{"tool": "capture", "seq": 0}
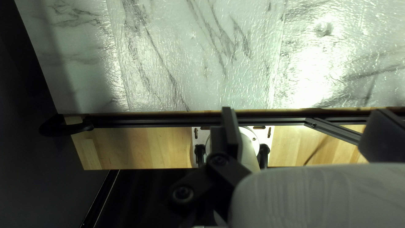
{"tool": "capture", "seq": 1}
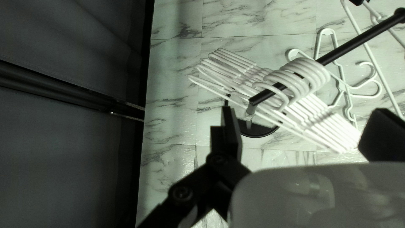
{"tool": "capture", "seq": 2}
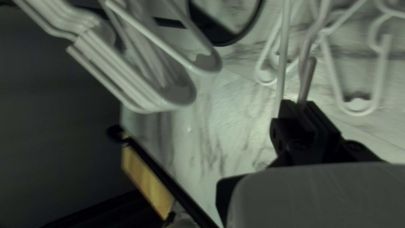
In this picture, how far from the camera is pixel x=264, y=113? About 13.8 in.
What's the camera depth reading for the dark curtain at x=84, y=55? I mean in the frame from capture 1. About 22.7 in.
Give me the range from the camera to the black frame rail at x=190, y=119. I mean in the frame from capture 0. About 19.6 in.
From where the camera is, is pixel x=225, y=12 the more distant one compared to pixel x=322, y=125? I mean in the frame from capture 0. No.
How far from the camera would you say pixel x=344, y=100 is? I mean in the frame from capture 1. About 22.3 in.
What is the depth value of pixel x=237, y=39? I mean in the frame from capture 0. About 16.6 in.
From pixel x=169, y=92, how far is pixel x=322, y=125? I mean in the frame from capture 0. About 12.5 in.
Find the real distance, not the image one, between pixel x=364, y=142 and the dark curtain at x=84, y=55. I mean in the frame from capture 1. About 24.0 in.
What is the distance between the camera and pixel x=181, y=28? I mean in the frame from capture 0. About 16.3 in.
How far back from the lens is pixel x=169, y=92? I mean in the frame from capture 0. About 18.7 in.
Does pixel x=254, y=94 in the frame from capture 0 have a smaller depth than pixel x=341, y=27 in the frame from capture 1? Yes.
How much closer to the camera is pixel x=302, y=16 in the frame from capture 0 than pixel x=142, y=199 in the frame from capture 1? 9.2 in.
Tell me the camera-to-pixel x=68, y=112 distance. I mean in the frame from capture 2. About 27.7 in.
